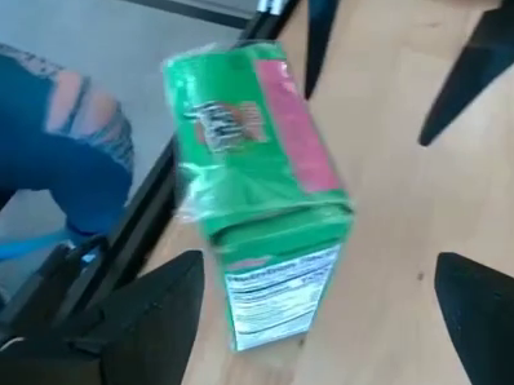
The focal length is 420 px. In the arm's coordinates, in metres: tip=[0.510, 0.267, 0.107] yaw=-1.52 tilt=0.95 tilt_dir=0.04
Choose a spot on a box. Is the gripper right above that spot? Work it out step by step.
Box: at (260, 202)
Where the gripper would land: (304, 369)
Offset right in the image: about -0.017 m
Offset up in the image: about 0.015 m
Image right, in the arm's axes = (cos(yaw), sin(yaw)) = (cos(-1.52), sin(-1.52)) = (0.051, -0.999)
Image up, in the arm's axes = (-sin(yaw), cos(yaw)) = (0.999, 0.051)
Move = offset right * image right + offset up * image up = -0.017 * (0.051, -0.999) + 0.015 * (0.999, 0.051) = (0.014, 0.018) m
New position = tip + move = (0.510, 0.267) + (0.014, 0.018) = (0.524, 0.285) m
Distance to move = sqrt(0.014^2 + 0.018^2) = 0.023 m
Lined up (within 0.02 m)? 0.023 >= 0.02, so no
